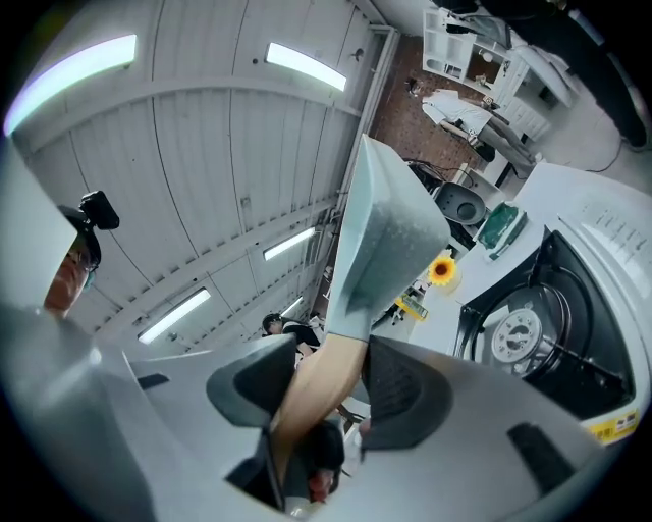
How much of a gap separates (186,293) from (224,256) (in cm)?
92.9

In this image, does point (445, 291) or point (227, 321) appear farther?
point (227, 321)

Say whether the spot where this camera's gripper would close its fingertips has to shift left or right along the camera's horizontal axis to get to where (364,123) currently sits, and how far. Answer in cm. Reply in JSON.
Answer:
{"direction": "right", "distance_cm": 67.8}

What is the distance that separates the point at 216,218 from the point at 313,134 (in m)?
2.097

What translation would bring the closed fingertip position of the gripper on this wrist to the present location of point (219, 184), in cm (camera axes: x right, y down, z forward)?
(-136.9, -105.2, 145.7)

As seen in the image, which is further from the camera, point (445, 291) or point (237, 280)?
point (237, 280)

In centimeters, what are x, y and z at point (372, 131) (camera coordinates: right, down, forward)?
(91.1, -280.8, 259.8)

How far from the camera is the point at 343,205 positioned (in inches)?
151.07

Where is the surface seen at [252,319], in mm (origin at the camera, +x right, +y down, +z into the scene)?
(-2358, 1712, 4270)

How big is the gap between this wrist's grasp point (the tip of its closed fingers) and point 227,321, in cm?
427.0

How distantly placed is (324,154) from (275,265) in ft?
9.170

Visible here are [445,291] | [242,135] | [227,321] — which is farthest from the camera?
[227,321]

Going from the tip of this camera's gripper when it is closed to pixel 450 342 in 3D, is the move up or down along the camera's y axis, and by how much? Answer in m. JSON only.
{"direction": "down", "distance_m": 0.155}

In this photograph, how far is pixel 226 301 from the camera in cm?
291.5

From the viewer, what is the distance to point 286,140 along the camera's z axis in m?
1.913

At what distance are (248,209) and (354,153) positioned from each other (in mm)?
2363

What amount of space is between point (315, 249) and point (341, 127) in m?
3.097

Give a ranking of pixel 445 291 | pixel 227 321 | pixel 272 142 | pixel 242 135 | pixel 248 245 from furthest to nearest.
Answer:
pixel 227 321 > pixel 248 245 > pixel 272 142 > pixel 242 135 > pixel 445 291

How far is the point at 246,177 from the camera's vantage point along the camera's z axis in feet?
5.974

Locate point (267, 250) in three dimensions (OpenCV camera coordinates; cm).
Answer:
(-109.1, -23.6, 260.0)

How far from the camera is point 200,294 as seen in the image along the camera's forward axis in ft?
5.865

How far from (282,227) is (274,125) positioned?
5.617 ft

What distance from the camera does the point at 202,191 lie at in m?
1.428

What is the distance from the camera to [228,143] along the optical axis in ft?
4.353

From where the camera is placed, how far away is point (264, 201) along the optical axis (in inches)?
92.39

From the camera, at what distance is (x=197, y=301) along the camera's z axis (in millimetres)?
1793
